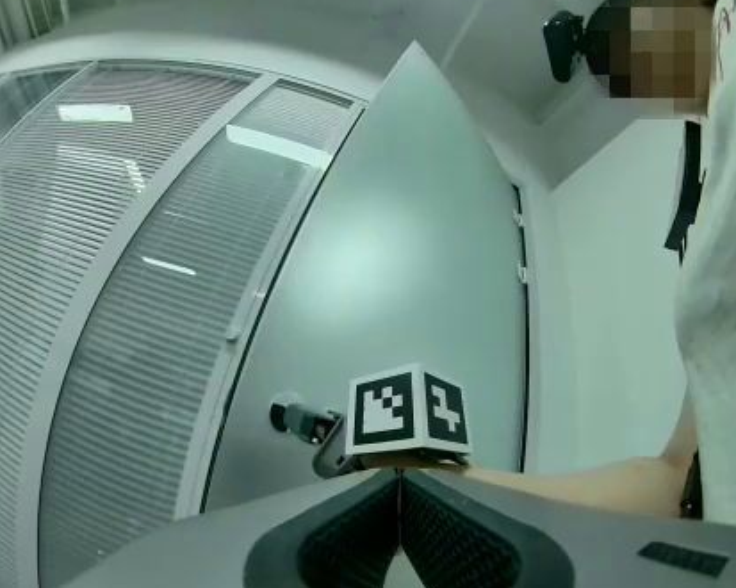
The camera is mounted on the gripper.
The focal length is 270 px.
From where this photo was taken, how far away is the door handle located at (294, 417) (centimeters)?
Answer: 25.6
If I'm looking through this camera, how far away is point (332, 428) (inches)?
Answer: 8.8
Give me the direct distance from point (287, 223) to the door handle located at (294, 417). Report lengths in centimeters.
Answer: 63.3
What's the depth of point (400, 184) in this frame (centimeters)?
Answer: 97.5
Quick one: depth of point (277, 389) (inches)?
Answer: 22.6
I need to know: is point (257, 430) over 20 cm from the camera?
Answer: Yes
